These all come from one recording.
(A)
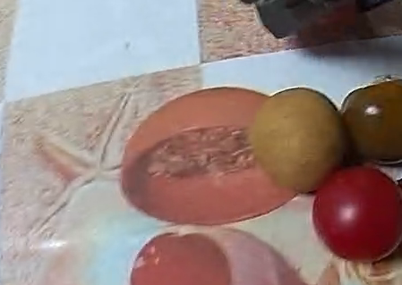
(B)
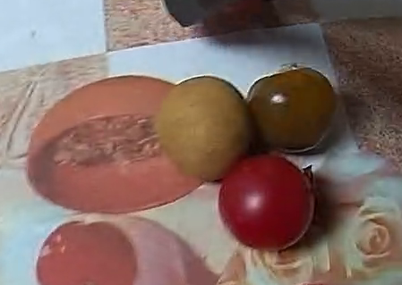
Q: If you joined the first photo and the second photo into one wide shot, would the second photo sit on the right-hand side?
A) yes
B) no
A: A) yes
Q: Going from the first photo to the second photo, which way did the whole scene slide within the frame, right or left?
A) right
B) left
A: B) left
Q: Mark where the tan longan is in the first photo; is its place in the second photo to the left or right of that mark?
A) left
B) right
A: A) left
